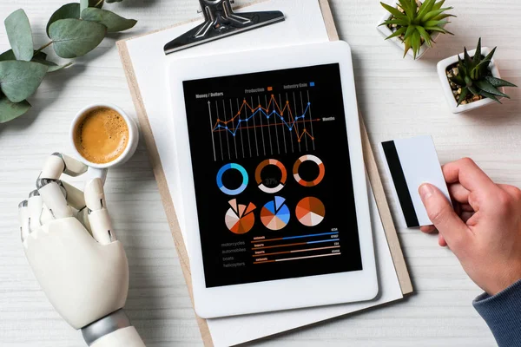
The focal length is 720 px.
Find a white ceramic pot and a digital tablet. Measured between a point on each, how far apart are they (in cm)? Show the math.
White ceramic pot: pixel (448, 87), depth ~ 66.6 cm
Digital tablet: pixel (272, 180), depth ~ 67.9 cm
Difference in the image plane ~ 18.3 cm
Depth difference = 67.9 - 66.6 = 1.3 cm
Total distance = sqrt(difference in the image plane**2 + depth difference**2) = sqrt(18.3**2 + 1.3**2) = 18.3 cm
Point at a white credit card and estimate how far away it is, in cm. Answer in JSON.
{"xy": [413, 174], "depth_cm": 67.6}
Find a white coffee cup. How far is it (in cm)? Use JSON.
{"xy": [123, 155], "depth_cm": 64.5}
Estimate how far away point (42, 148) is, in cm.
69.3
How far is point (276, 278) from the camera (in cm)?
67.8
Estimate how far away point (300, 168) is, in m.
0.680
